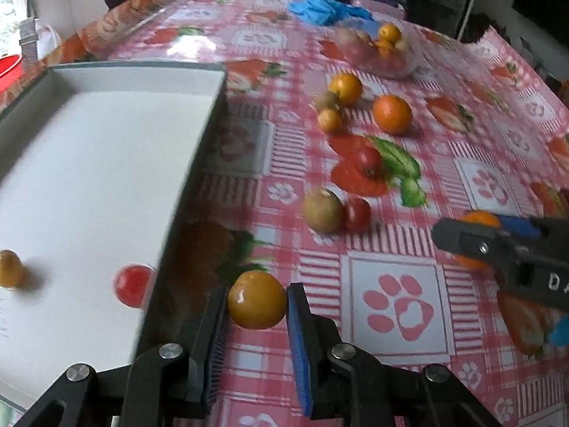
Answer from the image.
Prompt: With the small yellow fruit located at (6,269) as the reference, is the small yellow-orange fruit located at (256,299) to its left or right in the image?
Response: Right

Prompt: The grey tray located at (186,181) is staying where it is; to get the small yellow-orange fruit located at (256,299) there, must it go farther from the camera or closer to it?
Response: Farther

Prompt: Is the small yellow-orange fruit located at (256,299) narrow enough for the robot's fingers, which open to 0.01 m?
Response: No

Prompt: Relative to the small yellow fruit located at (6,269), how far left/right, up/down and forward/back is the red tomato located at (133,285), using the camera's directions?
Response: Right 0.085 m, down 0.003 m, forward 0.007 m

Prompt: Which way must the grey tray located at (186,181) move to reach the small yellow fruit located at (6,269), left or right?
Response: Left

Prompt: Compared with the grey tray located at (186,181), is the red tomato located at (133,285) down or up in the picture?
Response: Down

